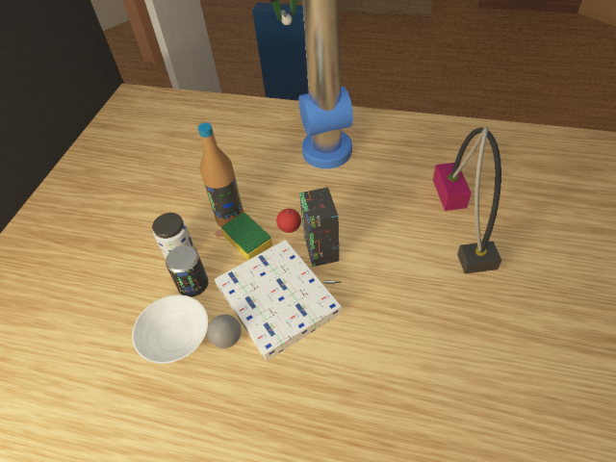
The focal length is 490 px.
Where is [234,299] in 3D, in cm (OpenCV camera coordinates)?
(-16.4, 15.3, 109.5)

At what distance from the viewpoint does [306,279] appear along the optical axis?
1.117 metres

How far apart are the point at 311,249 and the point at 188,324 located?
1.058 ft

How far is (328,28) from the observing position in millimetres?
1090

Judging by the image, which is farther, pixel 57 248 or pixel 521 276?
pixel 57 248

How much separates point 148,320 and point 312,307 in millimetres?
363

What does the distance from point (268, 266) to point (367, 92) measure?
182.2 centimetres

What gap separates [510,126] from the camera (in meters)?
1.454

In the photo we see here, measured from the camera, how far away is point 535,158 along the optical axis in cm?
136.3

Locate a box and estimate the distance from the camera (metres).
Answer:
[320, 226], 1.069 metres

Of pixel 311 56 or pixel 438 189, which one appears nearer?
pixel 311 56

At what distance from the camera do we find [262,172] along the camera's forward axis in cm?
139.6

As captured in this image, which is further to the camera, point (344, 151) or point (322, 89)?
point (344, 151)

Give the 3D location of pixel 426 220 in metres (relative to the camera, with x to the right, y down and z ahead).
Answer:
(0.301, -0.026, 1.246)

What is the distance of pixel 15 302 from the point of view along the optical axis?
1.168 meters

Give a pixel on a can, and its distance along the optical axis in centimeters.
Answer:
[187, 270], 106.5 centimeters

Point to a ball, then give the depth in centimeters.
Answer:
(224, 331), 100.9 centimeters

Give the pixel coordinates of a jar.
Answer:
(170,232)

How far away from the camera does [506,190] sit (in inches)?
51.00

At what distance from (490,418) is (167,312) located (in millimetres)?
705

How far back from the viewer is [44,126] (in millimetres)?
1408
